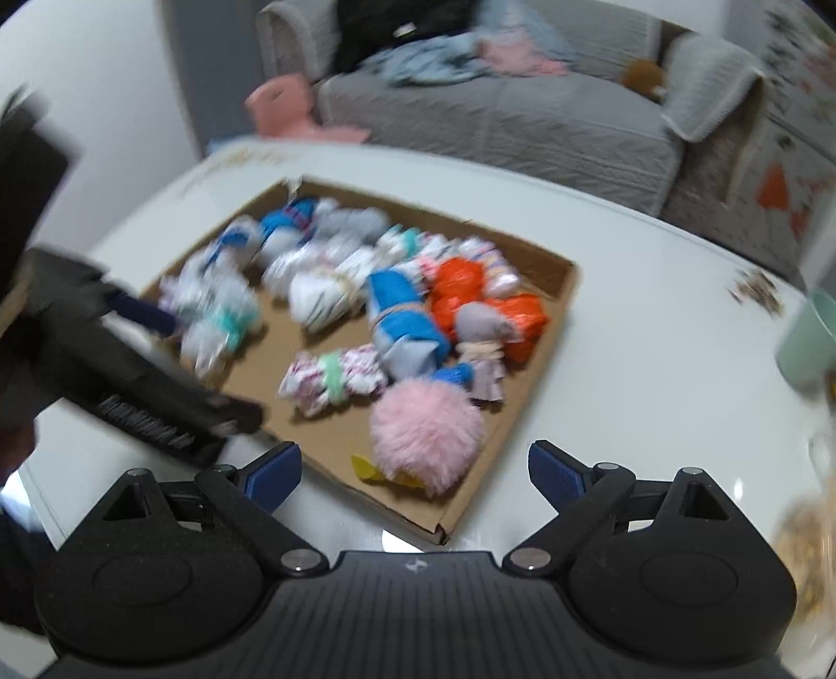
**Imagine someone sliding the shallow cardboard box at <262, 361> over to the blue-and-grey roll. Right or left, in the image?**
Right

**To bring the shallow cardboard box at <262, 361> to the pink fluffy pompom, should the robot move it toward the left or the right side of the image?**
Right

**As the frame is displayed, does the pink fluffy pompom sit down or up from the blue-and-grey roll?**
Down

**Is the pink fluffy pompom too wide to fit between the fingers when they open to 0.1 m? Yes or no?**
No

